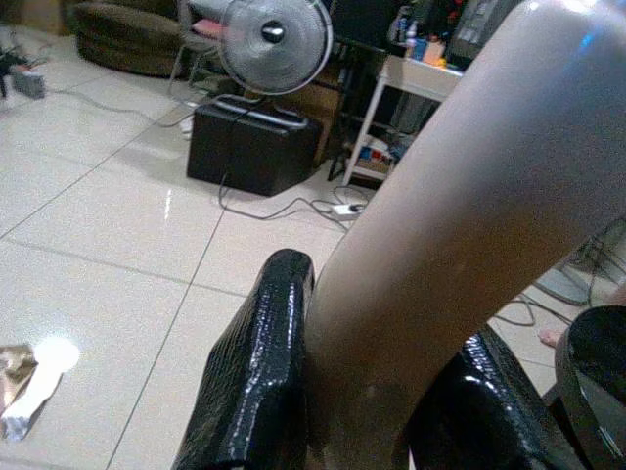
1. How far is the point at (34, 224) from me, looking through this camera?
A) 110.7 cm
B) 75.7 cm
A
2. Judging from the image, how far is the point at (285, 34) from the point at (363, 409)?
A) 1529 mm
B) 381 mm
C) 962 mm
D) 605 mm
A
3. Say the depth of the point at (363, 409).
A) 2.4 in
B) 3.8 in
A
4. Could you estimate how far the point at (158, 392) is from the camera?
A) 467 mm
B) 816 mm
B
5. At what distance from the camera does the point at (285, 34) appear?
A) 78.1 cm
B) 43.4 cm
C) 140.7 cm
C
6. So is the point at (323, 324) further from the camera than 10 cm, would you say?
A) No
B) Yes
A
